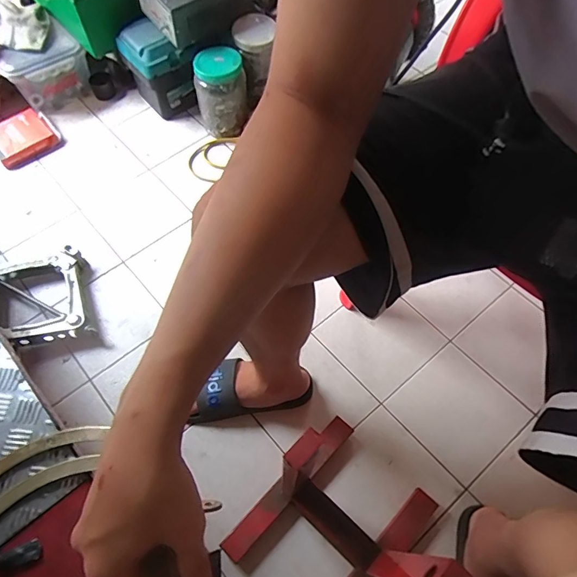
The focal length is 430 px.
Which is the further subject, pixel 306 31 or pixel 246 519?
pixel 246 519

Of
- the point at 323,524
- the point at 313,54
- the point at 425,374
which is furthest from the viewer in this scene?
the point at 425,374

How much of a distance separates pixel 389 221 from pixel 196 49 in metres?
0.869

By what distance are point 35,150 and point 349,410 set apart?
0.983m

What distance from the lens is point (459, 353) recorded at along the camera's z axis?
85.0 cm

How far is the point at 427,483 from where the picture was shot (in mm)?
727

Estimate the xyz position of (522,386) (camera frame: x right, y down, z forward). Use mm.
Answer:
(448, 191, 829)

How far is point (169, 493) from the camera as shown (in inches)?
9.25

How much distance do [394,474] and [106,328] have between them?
0.616 metres

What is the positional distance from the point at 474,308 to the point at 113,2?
1.037 meters

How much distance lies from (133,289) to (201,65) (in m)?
0.520

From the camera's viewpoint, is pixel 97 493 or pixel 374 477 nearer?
pixel 97 493

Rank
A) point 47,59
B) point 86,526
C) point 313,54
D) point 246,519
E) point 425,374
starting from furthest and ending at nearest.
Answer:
point 47,59, point 425,374, point 246,519, point 313,54, point 86,526

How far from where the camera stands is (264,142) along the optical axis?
0.283m

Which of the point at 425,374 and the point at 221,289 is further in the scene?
the point at 425,374

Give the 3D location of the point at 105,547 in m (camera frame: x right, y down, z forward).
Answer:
(-0.105, 0.149, 0.228)

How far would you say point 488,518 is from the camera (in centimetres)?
63.4

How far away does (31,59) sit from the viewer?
1052mm

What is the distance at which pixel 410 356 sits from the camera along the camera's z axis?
848 millimetres

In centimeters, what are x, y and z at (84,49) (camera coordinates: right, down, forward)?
(-51.3, -59.2, 111.2)

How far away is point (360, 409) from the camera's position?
0.788 metres

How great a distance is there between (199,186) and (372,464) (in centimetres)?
75.2

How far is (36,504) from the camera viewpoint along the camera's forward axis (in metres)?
0.522
